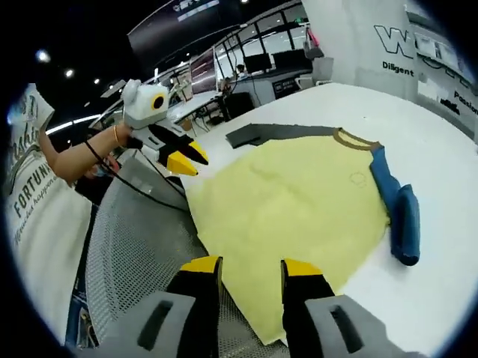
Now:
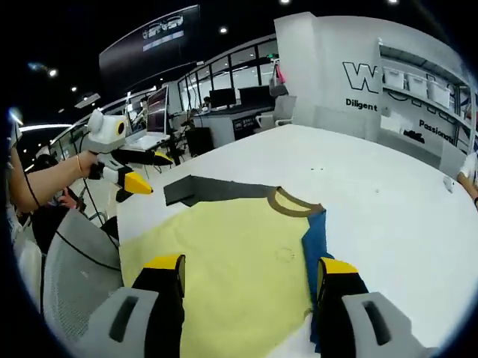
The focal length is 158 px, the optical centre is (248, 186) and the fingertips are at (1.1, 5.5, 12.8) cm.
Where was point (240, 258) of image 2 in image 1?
[320, 180]
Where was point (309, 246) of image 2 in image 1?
[377, 172]
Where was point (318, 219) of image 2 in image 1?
[379, 152]
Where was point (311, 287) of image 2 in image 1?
[385, 204]
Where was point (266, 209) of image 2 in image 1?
[333, 143]
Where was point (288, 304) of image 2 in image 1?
[368, 218]
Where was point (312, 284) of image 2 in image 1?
[386, 200]
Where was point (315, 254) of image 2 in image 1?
[382, 177]
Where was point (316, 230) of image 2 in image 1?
[379, 161]
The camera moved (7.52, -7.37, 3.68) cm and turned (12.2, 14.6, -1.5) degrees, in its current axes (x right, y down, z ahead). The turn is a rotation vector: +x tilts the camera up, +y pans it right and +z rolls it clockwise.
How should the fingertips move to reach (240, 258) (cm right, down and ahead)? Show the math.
In image 1: (320, 180)
Lens distortion: too large to triangulate
Depth ≈ 25.8 cm
Right of the camera ≈ -1.3 cm
Down from the camera ≈ 12.5 cm
Offset = (right, down, depth) − fingertips = (-1.3, 12.5, 25.8) − (1.1, 5.5, 12.8) = (-2.4, 7.0, 13.0) cm
Between the fingers? no
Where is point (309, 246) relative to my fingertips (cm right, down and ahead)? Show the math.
In image 1: (377, 172)
Lens distortion: too large to triangulate
Depth ≈ 25.1 cm
Right of the camera ≈ 10.9 cm
Down from the camera ≈ 10.6 cm
Offset = (right, down, depth) − fingertips = (10.9, 10.6, 25.1) − (1.1, 5.5, 12.8) = (9.8, 5.1, 12.3) cm
Between the fingers? no
